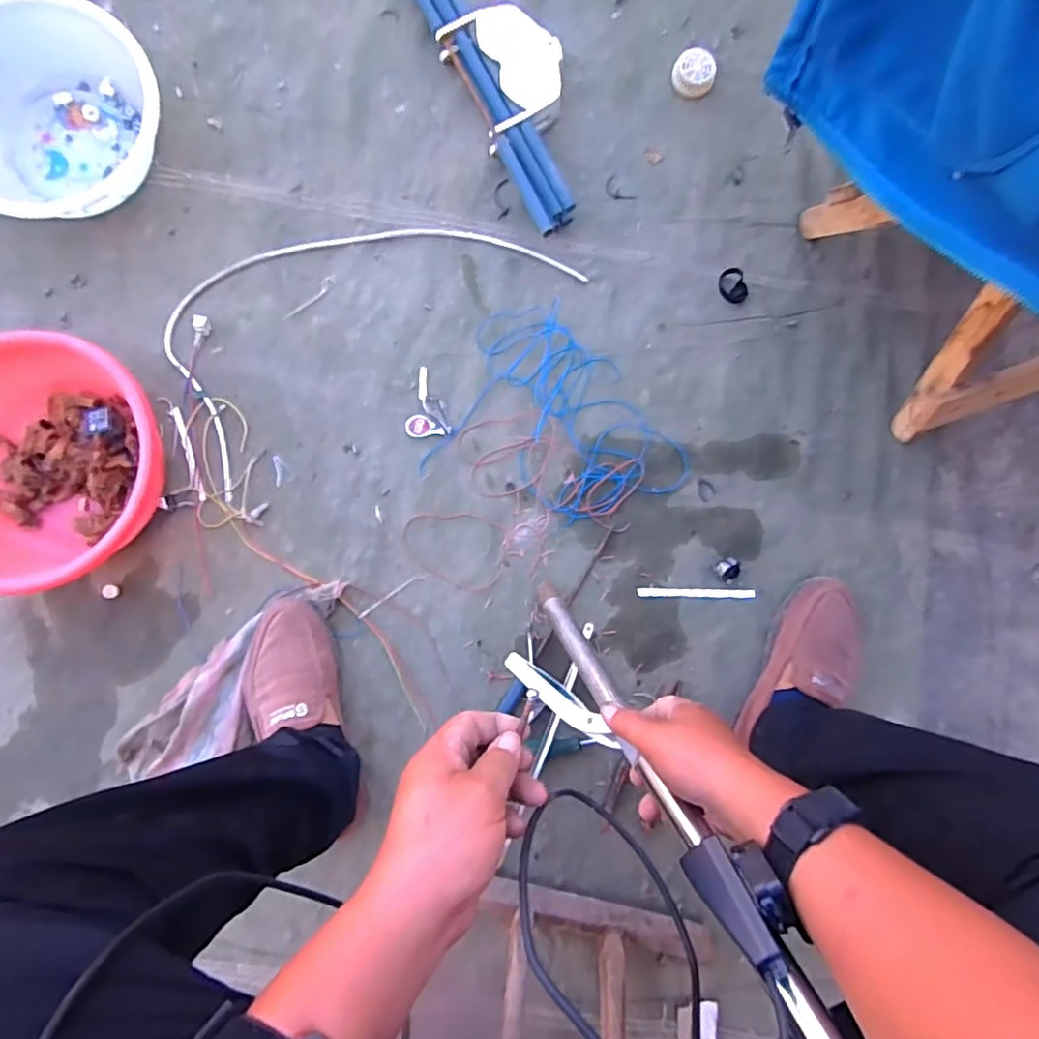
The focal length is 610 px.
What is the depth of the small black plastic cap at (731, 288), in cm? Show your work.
Edge pixels: (732, 267), (732, 304)
Real span: about 4.5 cm
Span in the image = 304 - 267 = 37 px
Distance = focal length * real span / span in the image = 610 * 4.5 / 37 = 74.2 cm
